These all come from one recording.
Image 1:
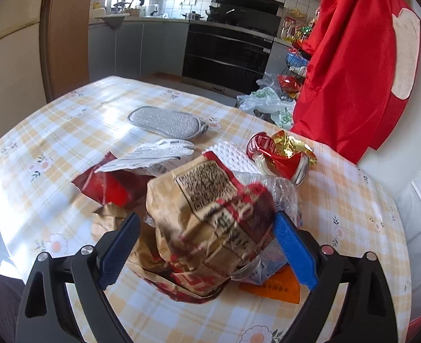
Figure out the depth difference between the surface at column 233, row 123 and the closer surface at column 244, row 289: How much farther the surface at column 233, row 123 is than the surface at column 244, row 289 from the camera: 259 millimeters.
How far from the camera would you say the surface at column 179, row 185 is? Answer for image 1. The scene depth at the surface at column 179, row 185 is 124 millimeters.
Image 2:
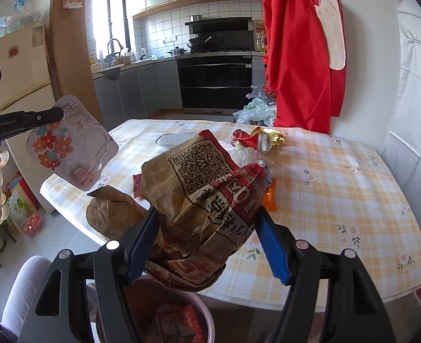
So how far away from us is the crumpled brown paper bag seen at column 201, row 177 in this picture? Measured from the camera, the crumpled brown paper bag seen at column 201, row 177 is 116 millimeters away.
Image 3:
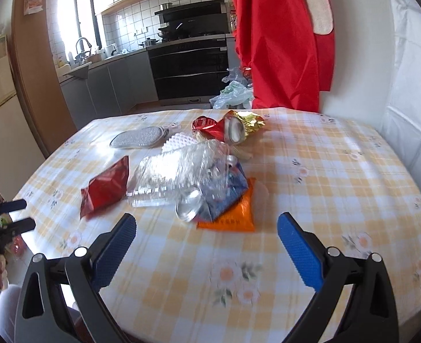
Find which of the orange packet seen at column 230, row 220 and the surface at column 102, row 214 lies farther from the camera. From the camera's viewpoint, the farther of the orange packet seen at column 230, row 220 and the surface at column 102, row 214 is the surface at column 102, row 214.
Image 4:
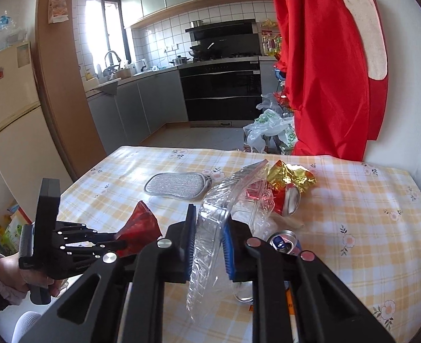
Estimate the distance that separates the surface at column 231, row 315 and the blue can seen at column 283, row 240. As the crow flies, the surface at column 231, row 315 to the blue can seen at column 283, row 240 is 135 millimeters.
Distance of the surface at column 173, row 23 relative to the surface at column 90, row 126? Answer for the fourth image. The actual distance between the surface at column 90, row 126 and the surface at column 173, row 23 is close to 1970 millimeters.
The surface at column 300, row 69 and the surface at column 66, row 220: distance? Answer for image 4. The straight-line distance between the surface at column 300, row 69 and the surface at column 66, row 220 is 750 millimeters.
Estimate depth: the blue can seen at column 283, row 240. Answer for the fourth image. In camera coordinates, the blue can seen at column 283, row 240 has a depth of 234 millimeters.
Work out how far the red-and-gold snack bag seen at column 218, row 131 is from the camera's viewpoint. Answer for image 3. Relative to the camera, the red-and-gold snack bag seen at column 218, row 131 sits at a depth of 297 millimeters.
